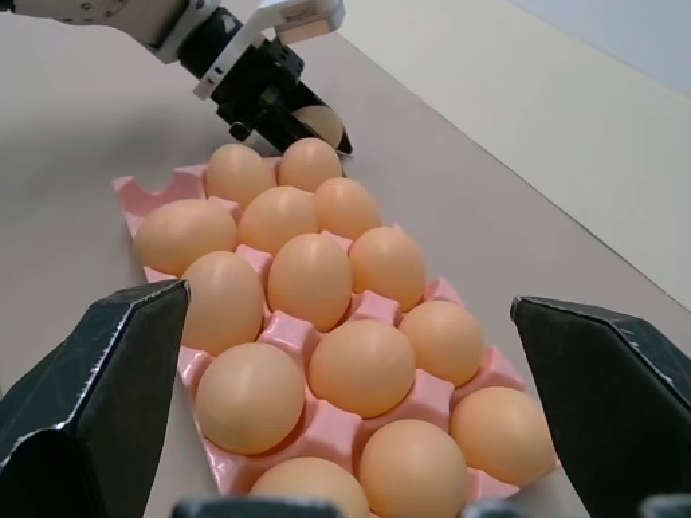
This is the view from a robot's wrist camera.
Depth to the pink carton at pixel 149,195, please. 299mm
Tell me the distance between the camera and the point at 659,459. 67mm
